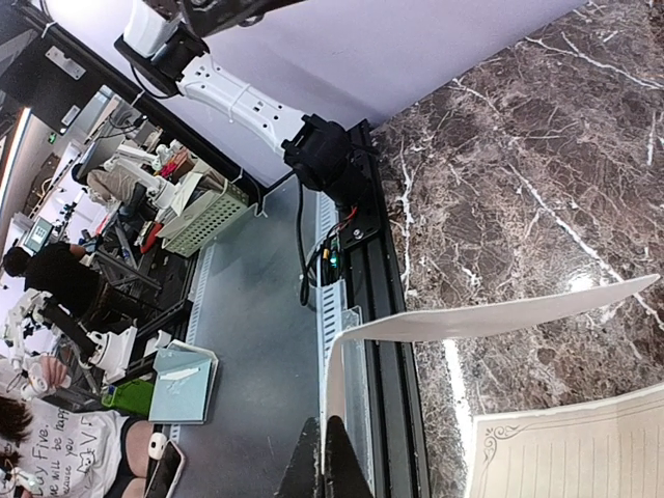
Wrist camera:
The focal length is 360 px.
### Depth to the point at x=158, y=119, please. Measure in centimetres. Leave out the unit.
63.5

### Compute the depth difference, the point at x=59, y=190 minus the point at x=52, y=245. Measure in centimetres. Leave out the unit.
109.9

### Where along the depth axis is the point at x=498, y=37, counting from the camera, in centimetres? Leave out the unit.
50.6

